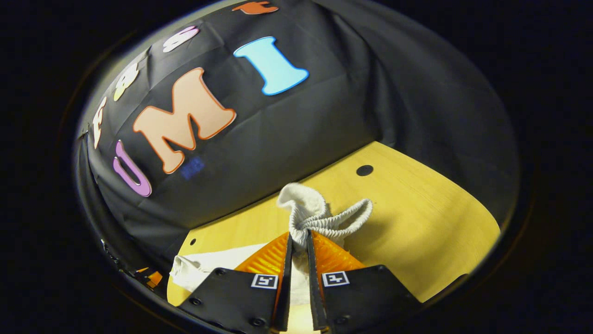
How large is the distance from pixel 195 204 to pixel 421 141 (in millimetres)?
1151

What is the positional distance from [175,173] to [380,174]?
0.737 meters

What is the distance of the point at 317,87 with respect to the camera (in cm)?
43.5

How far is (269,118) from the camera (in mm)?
454

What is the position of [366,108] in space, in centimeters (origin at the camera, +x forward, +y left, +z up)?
(49.1, -27.3, 28.0)

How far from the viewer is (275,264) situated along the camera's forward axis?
82 millimetres

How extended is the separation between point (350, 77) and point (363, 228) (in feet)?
1.886

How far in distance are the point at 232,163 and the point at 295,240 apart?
445mm

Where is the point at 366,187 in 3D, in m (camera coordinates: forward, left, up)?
(0.367, -0.186, -0.050)

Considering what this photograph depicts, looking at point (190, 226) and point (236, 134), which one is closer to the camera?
point (236, 134)

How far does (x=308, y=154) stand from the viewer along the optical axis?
526 millimetres

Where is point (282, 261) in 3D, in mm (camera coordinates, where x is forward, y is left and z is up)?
(86, 10, -73)

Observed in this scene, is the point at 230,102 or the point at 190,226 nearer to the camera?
the point at 230,102

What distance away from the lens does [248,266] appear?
7.6cm

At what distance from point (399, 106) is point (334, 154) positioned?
0.428 metres

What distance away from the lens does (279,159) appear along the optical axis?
0.515 m

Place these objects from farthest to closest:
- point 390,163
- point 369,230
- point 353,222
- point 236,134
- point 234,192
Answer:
1. point 234,192
2. point 236,134
3. point 390,163
4. point 369,230
5. point 353,222

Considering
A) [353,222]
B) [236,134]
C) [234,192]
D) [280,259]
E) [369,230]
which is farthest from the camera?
[234,192]

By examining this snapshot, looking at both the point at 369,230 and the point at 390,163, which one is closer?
the point at 369,230

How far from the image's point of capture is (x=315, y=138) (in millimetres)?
502

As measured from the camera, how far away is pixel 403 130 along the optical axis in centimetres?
55.2

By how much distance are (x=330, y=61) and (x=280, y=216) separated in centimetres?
65.7

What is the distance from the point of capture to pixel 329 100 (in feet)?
1.493
